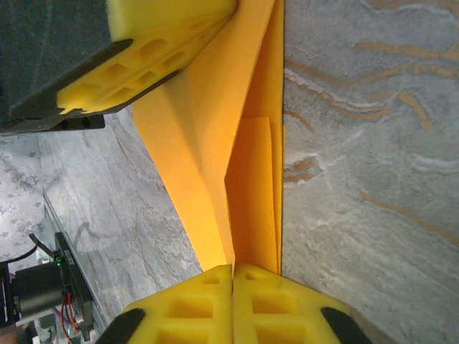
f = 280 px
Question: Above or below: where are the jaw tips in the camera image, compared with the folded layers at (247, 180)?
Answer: below

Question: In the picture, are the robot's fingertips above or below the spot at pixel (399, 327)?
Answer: above

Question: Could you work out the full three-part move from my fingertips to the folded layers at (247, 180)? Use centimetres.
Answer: 0.4 to the right, then 3.1 up, then 1.0 forward

